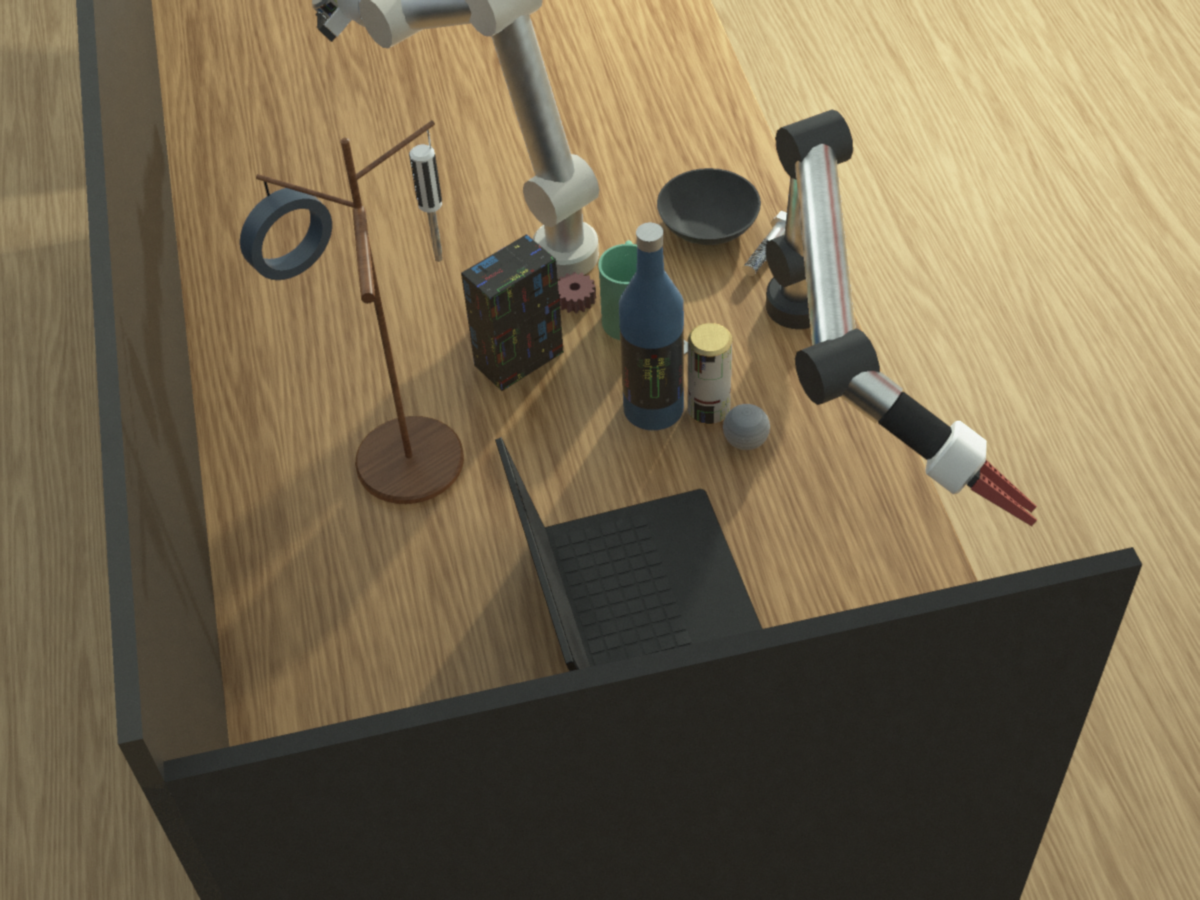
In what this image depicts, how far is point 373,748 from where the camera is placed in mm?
1430

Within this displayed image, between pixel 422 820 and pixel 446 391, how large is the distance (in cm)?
72.1

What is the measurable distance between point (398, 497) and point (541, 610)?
236 millimetres

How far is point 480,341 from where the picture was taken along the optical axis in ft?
6.88

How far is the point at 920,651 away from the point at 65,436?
2045 mm

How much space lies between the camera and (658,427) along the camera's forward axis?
2.08 m

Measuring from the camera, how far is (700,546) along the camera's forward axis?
6.397 feet

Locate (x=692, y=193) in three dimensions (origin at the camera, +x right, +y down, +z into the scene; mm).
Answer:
(128, -356, 2326)

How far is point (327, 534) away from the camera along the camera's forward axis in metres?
2.00

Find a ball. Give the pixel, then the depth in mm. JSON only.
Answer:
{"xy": [746, 427], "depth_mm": 2011}

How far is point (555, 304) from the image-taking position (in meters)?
2.09

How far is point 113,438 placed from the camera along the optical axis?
1.54m

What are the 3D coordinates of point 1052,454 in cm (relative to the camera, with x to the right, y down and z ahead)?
(80.6, 0.8, 298.3)

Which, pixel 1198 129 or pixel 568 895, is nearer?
pixel 568 895

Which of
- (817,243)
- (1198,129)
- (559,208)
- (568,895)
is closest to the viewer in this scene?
(568,895)

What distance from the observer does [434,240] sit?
6.049 ft

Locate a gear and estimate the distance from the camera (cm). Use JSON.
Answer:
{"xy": [576, 292], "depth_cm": 220.4}

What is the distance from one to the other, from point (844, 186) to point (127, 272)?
1.97 meters

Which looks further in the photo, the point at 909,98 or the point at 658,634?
the point at 909,98
